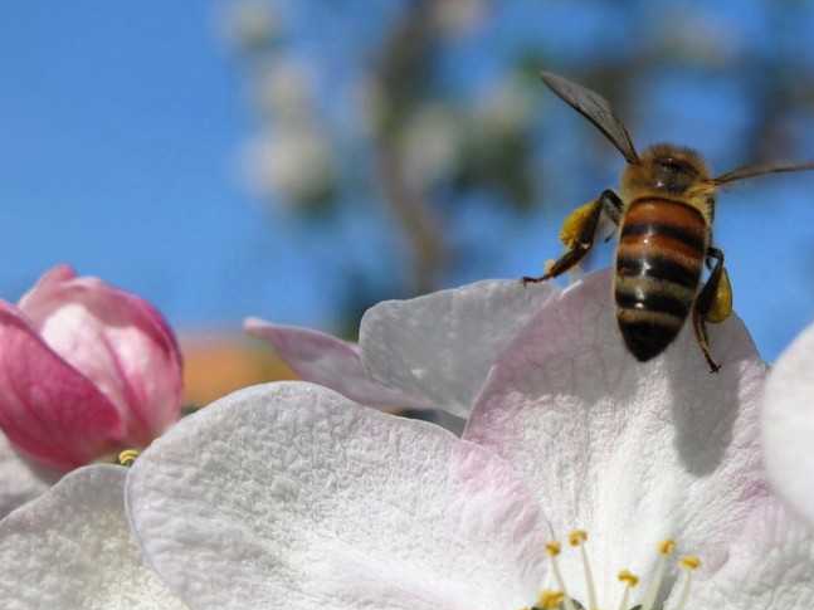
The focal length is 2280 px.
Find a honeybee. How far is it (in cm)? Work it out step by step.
Pixel: (654, 232)
Edge pixels: (579, 84), (713, 371)
Apparent size = √((713 − 579)² + (371 − 84)²) = 317 px
Real size ≈ 1.4 cm
Depth = focal length × real size / apparent size = 2280 × 1.4 / 317 = 10.1 cm
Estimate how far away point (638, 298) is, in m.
0.084
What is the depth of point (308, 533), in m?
0.077
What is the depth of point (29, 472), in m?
0.090
